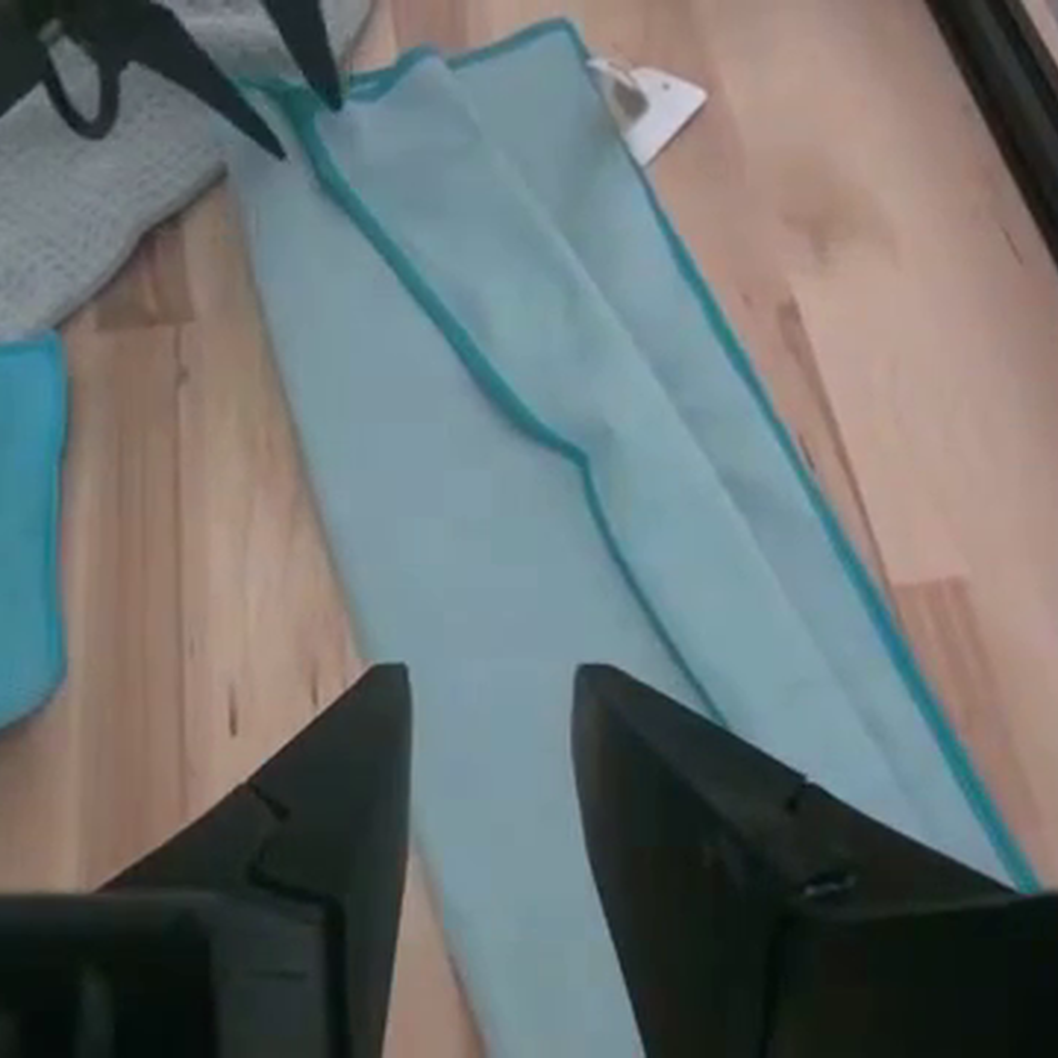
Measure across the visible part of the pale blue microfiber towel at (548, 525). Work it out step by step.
Physical span ~ 15.8 cm
Edges: (354, 608), (781, 427)
Span in the image = sqrt((781 - 354)**2 + (608 - 427)**2) = 464 px
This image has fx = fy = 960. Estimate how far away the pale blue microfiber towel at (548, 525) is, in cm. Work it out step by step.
Depth = focal length * physical span / span in the image = 960 * 15.8 / 464 = 32.7 cm
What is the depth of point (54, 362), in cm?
35.3
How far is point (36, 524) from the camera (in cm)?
32.9
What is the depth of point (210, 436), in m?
0.345
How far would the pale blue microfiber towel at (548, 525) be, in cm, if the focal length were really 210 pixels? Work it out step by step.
Depth = focal length * physical span / span in the image = 210 * 15.8 / 464 = 7.2 cm
